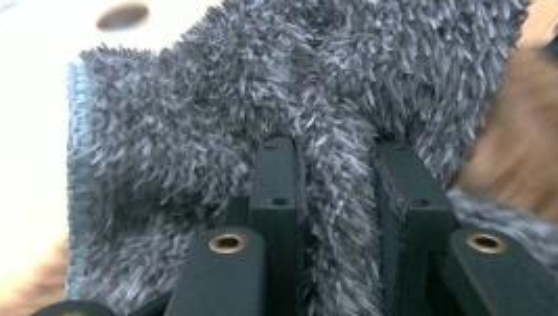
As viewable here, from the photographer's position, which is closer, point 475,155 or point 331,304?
point 331,304

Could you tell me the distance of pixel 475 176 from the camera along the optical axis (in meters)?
0.12

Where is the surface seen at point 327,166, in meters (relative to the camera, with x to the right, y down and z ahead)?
(0.011, 0.002, 0.099)

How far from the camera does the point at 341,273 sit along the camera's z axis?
0.283 ft

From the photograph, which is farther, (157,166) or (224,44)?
(224,44)

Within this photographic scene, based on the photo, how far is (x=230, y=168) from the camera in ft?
0.36

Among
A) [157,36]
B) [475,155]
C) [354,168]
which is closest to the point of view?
[354,168]

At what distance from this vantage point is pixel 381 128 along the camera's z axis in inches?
4.39

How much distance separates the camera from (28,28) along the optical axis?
0.41 meters

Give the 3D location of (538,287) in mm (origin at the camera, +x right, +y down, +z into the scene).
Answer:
(37, 18, 61)

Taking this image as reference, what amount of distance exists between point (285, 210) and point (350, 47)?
5.5 cm

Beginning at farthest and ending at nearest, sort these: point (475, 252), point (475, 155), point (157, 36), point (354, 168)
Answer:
1. point (157, 36)
2. point (475, 155)
3. point (354, 168)
4. point (475, 252)

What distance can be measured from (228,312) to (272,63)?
80 mm

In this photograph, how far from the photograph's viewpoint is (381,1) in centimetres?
11.7

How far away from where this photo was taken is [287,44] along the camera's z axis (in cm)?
12.9

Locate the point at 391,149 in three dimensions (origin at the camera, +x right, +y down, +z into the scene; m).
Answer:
(0.025, -0.002, 0.101)

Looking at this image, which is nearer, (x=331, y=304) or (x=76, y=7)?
(x=331, y=304)

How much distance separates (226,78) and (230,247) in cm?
6.3

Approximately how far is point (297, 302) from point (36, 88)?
0.34 metres

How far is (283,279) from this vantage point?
0.08m

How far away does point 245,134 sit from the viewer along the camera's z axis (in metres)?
0.12

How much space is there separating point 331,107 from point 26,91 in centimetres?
32.3

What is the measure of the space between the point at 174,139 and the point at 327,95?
39 millimetres
